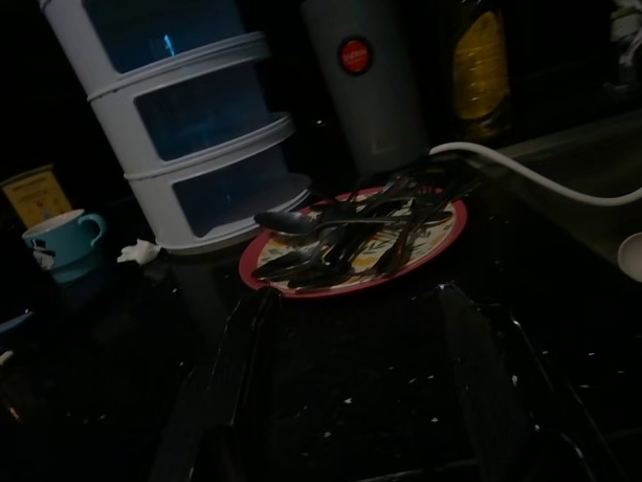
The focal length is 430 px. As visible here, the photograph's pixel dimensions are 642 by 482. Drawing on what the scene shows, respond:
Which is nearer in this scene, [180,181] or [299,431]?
[299,431]

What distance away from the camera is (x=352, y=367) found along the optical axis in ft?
0.863

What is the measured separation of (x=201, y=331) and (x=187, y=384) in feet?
0.978

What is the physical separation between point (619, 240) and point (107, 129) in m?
0.686

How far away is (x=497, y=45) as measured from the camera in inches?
22.77

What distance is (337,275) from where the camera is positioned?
34.7cm

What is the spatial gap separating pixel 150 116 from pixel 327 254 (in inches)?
10.33

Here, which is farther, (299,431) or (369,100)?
(369,100)

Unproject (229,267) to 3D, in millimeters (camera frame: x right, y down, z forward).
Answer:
(-98, 29, 461)

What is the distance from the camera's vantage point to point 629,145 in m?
0.572

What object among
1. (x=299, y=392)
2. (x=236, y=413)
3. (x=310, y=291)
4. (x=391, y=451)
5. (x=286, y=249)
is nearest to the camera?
(x=236, y=413)

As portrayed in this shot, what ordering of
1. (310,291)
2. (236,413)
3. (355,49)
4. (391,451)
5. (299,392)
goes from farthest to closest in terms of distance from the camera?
(355,49), (310,291), (299,392), (391,451), (236,413)

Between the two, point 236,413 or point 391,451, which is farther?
point 391,451

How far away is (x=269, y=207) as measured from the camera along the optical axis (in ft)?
1.808

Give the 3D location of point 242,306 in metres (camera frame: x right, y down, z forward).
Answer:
(-0.017, 0.014, 0.094)

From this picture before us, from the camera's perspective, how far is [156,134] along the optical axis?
18.85 inches

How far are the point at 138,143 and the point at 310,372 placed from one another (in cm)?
34.1

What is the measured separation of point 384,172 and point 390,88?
0.357ft

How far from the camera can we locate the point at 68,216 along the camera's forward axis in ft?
1.991

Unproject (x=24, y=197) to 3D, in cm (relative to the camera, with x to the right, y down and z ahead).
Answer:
(-42.3, -6.2, 60.5)

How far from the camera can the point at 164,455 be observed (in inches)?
2.41

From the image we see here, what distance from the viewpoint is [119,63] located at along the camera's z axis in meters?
0.463

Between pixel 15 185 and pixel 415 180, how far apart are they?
0.552 m
